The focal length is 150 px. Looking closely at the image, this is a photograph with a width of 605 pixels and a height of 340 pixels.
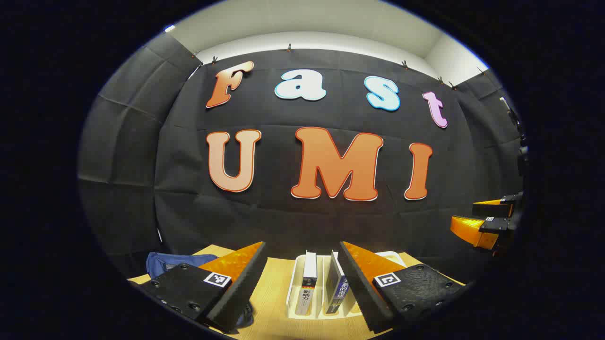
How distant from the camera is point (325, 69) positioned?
0.616 m

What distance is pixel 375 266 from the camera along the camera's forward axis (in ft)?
0.265

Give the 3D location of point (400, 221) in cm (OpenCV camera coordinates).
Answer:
(49.6, 27.3, 59.9)

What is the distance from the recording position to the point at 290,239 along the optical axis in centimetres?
68.8

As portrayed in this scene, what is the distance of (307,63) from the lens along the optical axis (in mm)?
625

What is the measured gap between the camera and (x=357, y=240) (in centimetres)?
66.4

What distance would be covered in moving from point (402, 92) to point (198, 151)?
47.11 inches

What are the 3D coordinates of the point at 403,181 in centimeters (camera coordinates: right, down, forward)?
(49.3, 4.4, 60.7)

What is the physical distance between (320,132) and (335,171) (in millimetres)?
200

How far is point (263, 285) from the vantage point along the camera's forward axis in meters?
0.437

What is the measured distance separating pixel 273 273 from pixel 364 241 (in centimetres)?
48.1

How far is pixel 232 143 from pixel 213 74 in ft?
2.044

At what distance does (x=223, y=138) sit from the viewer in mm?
668

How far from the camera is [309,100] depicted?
633 mm

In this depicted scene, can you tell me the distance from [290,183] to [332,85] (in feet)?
1.923

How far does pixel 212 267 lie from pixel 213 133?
2.536ft

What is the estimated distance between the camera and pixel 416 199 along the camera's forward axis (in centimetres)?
58.3

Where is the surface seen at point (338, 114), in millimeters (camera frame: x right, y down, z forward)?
(171, -297, 622)
